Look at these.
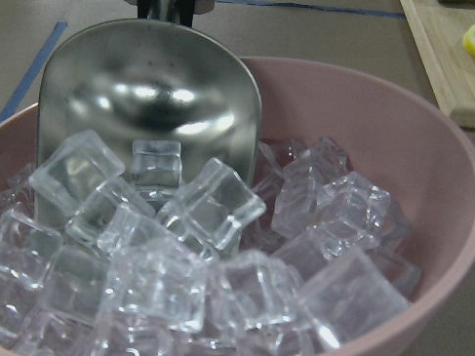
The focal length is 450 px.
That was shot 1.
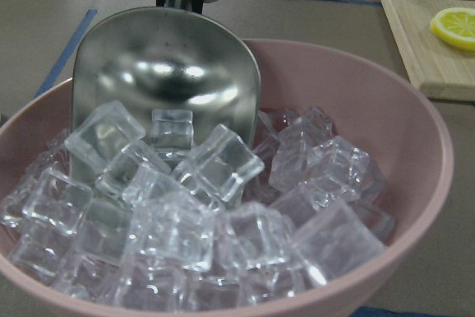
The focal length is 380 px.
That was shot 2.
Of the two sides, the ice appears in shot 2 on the left.
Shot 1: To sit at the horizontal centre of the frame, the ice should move right.
